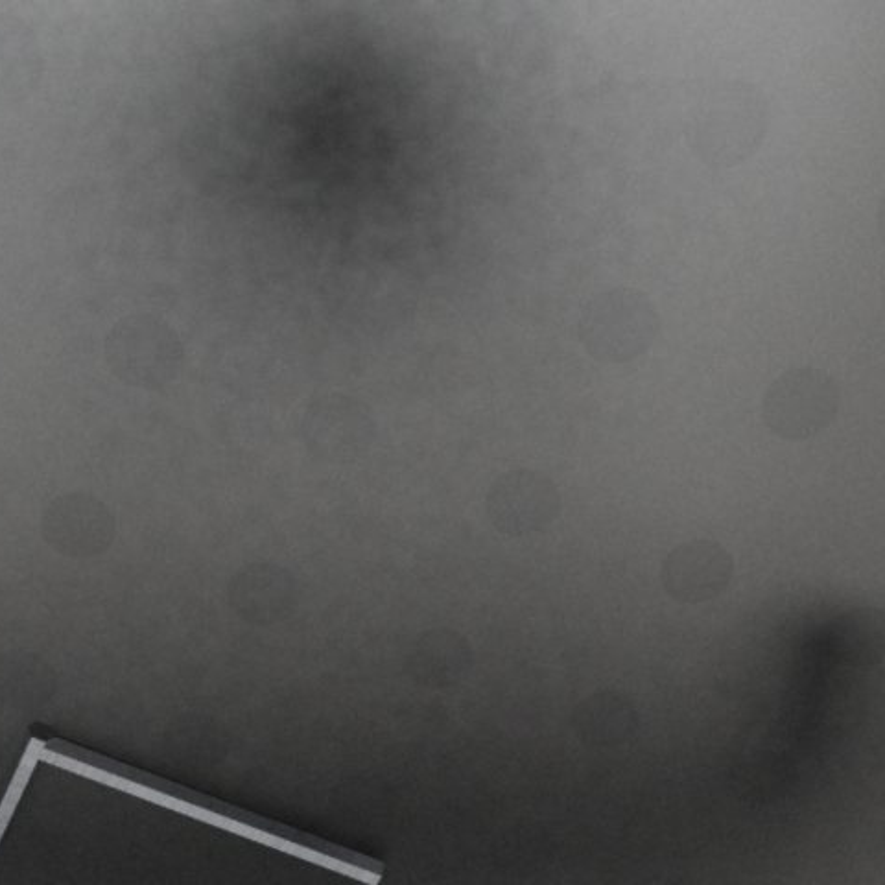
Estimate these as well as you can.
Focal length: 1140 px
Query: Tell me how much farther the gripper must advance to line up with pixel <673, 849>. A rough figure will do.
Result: Approximately 3 cm.
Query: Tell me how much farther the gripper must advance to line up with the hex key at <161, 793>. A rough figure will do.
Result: Approximately 3 cm.
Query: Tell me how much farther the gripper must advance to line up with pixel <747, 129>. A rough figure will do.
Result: Approximately 4 cm.
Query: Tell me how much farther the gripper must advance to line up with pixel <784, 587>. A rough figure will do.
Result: Approximately 3 cm.
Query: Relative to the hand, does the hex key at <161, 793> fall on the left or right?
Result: Left.
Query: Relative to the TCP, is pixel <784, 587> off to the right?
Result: yes
